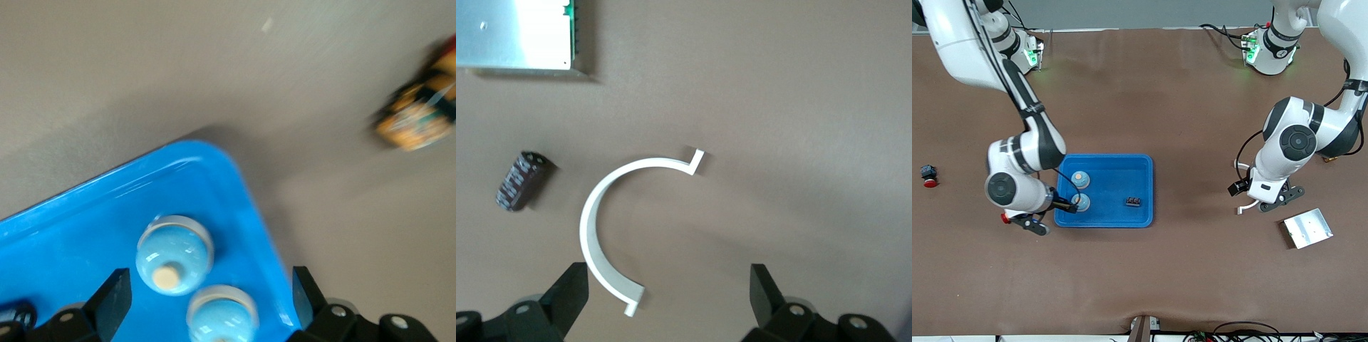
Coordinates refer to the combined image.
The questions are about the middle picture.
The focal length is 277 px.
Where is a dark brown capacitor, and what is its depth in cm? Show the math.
Pixel: (520, 180)
Endpoints: (502, 207), (540, 154)
Size in the image = sqrt((540 - 502)^2 + (207 - 154)^2) = 65 px
Real size: about 6.6 cm
Depth = focal length * real size / size in the image = 277 * 6.6 / 65 = 28.1 cm
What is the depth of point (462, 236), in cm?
32.6
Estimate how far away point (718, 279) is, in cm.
31.2
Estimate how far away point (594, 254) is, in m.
0.30
